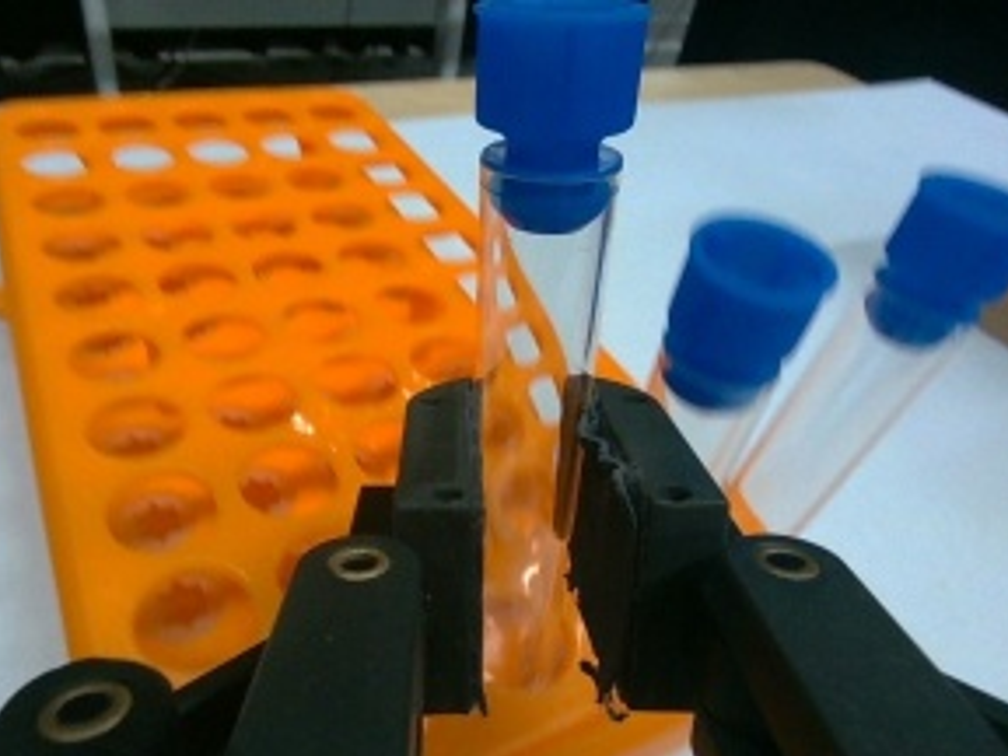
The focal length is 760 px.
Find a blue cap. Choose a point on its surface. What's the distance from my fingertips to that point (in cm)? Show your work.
Where the fingertips would meet: at (520, 471), depth ≈ 11.4 cm
Blue cap: at (971, 229), depth ≈ 9.1 cm
Forward = object depth − fingertip depth = 9.1 − 11.4 = -2.3 cm
Right of the fingertips ≈ 5.2 cm
Down from the fingertips ≈ -3.1 cm
Straight-line distance = √(forward² + right² + down²) = √((-2.3)² + 5.2² + (-3.1)²) = 6.5 cm
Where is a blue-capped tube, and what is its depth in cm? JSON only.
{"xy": [561, 54], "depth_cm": 5.8}
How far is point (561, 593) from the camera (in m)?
0.092
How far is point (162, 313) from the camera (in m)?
0.172
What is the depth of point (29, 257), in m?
0.179
